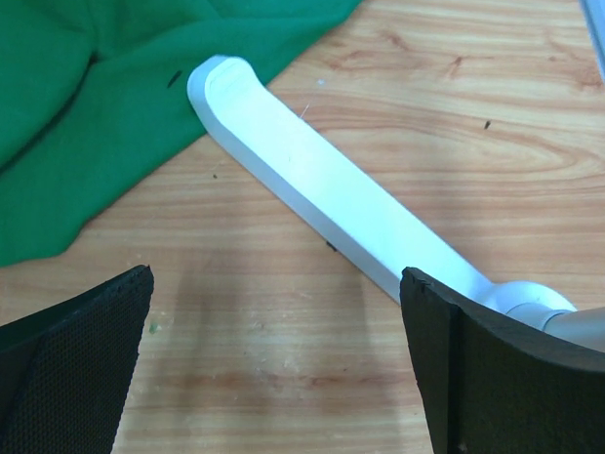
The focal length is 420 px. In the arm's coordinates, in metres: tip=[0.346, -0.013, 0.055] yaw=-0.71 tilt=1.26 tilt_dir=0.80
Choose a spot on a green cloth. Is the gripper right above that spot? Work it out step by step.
Green cloth: pixel (39, 114)
Where the gripper would land: (264, 301)
Offset right in the picture ≈ -0.098 m
Offset up in the picture ≈ 0.069 m
Picture right, in the arm's axes = (cos(yaw), sin(yaw)) = (cos(-0.71), sin(-0.71)) = (0.758, -0.652)
Picture up, in the arm's axes = (-sin(yaw), cos(yaw)) = (0.652, 0.758)
Move = offset right × picture right + offset up × picture up = -0.098 × (0.758, -0.652) + 0.069 × (0.652, 0.758) = (-0.029, 0.116) m
New position = tip + move = (0.346, -0.013) + (-0.029, 0.116) = (0.317, 0.103) m
Length of the move = √((-0.029)² + 0.116²) = 0.120 m
Lined up (within 0.02 m)? 0.120 ≥ 0.02, so no
